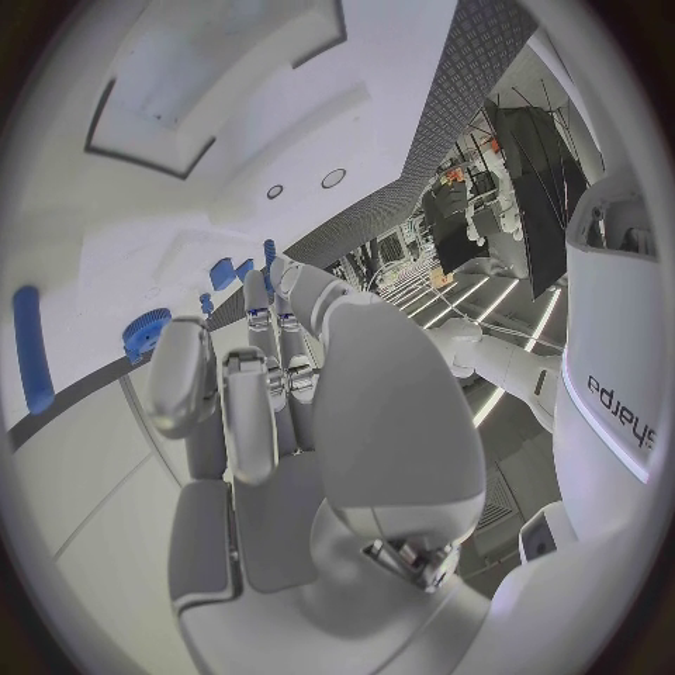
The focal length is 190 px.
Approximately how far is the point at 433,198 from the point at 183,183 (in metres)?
1.975

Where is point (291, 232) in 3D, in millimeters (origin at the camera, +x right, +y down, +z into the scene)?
(-44, -93, 197)

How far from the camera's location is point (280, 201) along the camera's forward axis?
129 mm

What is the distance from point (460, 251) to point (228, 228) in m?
3.004

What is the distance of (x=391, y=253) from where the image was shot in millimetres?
2547

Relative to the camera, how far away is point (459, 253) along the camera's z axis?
2.273m

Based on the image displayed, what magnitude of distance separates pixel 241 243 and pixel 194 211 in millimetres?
71

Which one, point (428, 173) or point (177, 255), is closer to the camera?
point (177, 255)

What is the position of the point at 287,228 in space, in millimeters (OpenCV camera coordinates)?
(-45, -91, 182)

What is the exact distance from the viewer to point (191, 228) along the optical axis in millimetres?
94

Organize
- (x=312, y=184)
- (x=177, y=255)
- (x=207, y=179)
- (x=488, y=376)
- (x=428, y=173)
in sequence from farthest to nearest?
(x=488, y=376) > (x=428, y=173) > (x=312, y=184) > (x=177, y=255) > (x=207, y=179)

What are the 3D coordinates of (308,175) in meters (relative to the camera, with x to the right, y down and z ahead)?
(-0.016, -0.092, 0.116)

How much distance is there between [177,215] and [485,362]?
1.775 feet

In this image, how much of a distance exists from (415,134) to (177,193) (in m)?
0.184

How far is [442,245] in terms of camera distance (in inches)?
92.68

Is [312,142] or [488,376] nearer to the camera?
[312,142]

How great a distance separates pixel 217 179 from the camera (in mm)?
76

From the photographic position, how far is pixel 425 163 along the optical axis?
19.2 centimetres

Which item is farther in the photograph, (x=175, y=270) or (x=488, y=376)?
(x=488, y=376)

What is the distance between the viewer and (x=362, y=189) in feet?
0.594

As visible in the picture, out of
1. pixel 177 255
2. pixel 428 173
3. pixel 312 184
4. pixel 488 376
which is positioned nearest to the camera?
pixel 177 255

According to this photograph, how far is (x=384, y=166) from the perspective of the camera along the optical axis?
15.7cm
